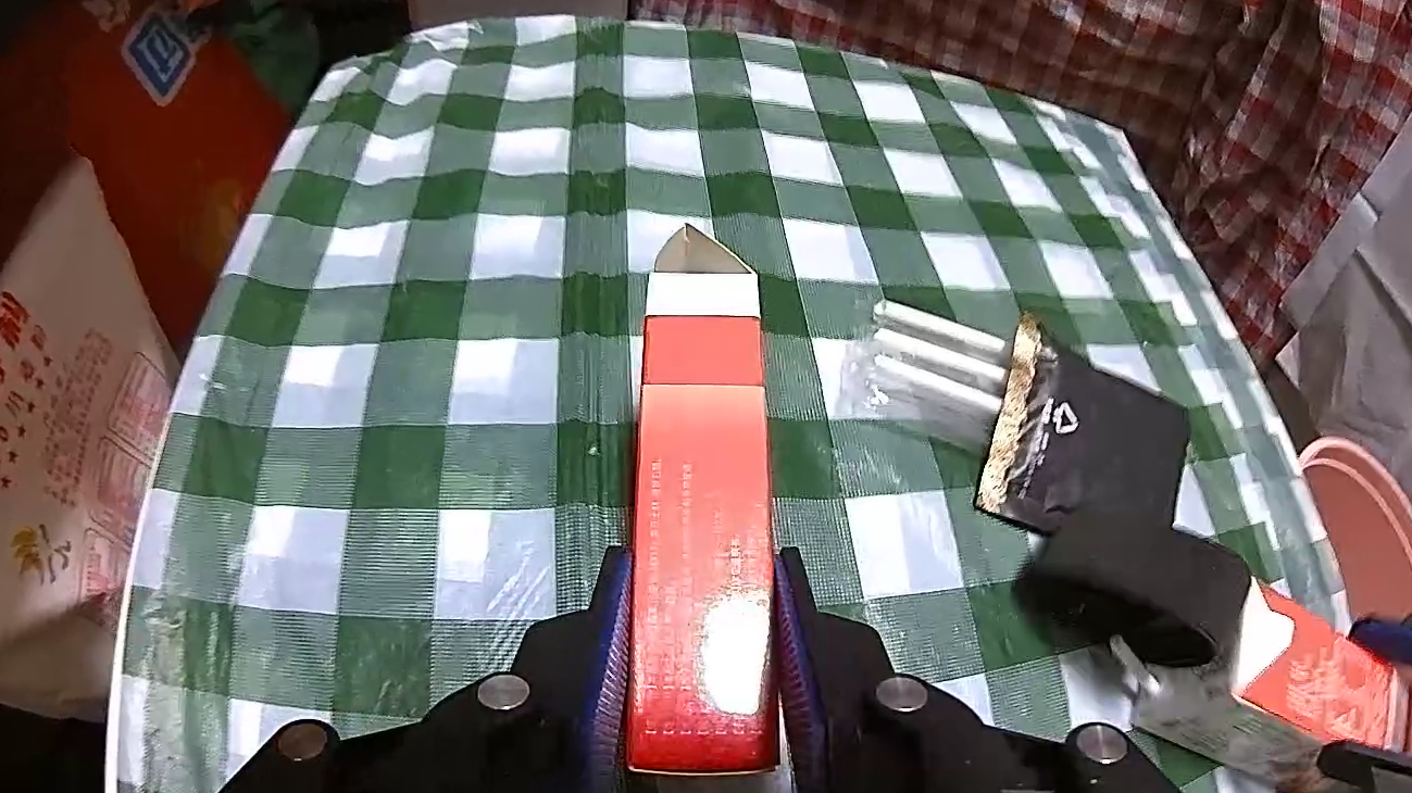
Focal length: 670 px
- Across, is the slim red box near column 701, row 699 bigger than 1.3 cm? Answer yes or no.
- Yes
- Which object, the slim red box near column 701, row 699 or the green-and-white checked cloth, has more distance to the camera?
- The green-and-white checked cloth
